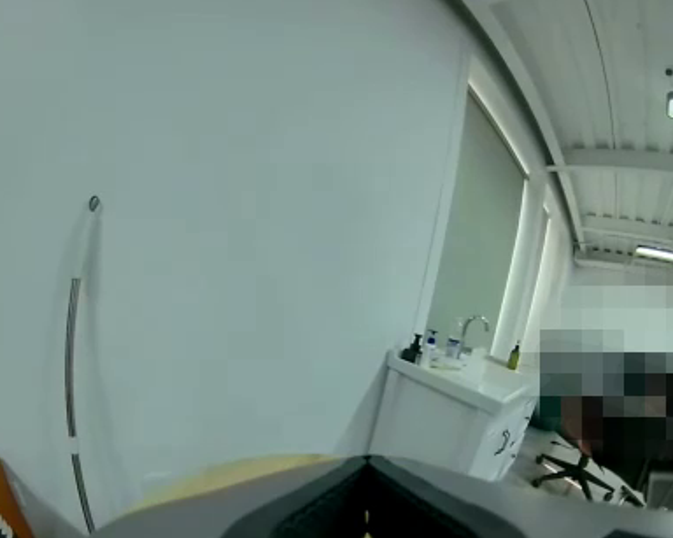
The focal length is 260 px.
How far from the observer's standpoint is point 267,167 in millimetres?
718

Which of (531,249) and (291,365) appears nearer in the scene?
(291,365)

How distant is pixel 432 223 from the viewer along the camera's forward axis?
1149 millimetres

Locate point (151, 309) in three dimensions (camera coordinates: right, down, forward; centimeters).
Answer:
(-43.9, 7.7, 56.8)

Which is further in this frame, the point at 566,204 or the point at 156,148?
the point at 566,204

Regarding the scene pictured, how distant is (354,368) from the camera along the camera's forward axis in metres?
0.941

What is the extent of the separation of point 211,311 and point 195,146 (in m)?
0.406

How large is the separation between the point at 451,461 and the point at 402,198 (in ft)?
3.306

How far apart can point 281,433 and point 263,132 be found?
913mm

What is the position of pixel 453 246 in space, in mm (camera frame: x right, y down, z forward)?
(661, -149, 1454)

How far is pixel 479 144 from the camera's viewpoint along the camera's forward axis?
1.606 meters

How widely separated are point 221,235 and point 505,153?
2.235 meters

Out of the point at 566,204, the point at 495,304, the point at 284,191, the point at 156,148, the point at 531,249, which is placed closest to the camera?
the point at 156,148

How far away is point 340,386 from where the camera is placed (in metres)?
0.909

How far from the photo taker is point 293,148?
756mm

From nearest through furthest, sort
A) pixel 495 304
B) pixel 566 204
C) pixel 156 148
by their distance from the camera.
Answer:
pixel 156 148 < pixel 495 304 < pixel 566 204

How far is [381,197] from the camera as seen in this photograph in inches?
37.87

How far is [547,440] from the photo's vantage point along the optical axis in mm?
1717

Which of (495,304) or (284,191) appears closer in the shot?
(284,191)

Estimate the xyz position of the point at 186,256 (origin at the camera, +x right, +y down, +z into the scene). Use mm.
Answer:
(-359, -40, 615)

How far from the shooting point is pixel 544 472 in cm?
126.4

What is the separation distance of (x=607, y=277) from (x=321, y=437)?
16.590 ft

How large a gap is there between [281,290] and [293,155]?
0.386 metres
